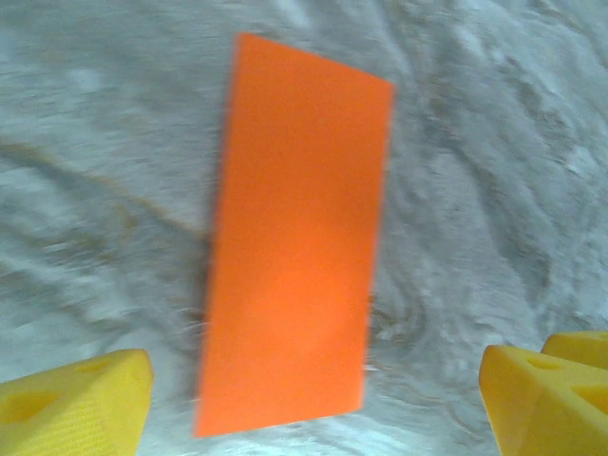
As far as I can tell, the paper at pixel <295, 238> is 20 centimetres from the camera.
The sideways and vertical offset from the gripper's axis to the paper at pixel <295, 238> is 1 centimetre left and 2 centimetres down.
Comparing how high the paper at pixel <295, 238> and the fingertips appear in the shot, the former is higher.
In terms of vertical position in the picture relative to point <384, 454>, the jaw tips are further up.
